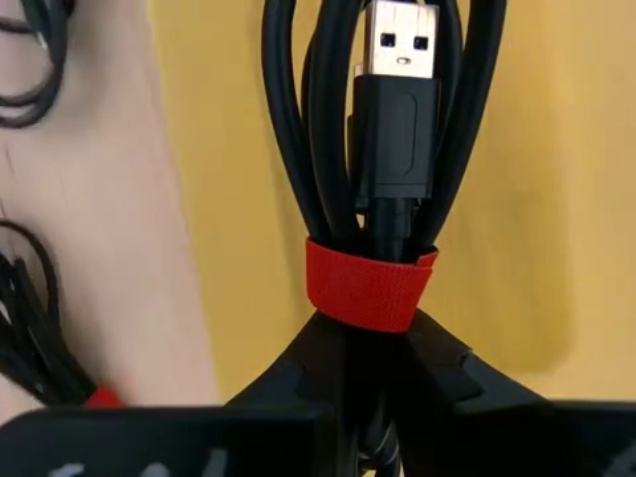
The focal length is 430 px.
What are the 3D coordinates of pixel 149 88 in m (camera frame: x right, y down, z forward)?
(-0.068, -0.060, 0.174)

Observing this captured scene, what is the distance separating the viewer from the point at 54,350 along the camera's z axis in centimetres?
18.0

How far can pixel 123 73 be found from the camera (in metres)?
0.175

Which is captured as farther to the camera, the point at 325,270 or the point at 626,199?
the point at 626,199

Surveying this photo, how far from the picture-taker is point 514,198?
0.522ft

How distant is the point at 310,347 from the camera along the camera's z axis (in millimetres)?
76

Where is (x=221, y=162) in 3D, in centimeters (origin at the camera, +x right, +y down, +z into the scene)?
(-3.8, -3.0, 17.4)

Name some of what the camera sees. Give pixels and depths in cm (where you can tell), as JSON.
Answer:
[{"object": "red band", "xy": [371, 286]}, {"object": "silver plug", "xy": [402, 39], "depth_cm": 7.8}]

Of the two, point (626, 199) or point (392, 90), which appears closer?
point (392, 90)

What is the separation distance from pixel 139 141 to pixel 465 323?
151 millimetres

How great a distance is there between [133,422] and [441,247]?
14.5 centimetres

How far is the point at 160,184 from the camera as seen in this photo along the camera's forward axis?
179 millimetres

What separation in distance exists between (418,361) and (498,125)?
0.115 m

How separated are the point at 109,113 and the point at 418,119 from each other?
5.75 inches

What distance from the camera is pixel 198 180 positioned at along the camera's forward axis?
0.578 feet

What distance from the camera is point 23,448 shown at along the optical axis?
36mm

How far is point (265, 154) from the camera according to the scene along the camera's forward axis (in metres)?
0.171

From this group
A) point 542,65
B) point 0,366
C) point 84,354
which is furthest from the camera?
point 84,354
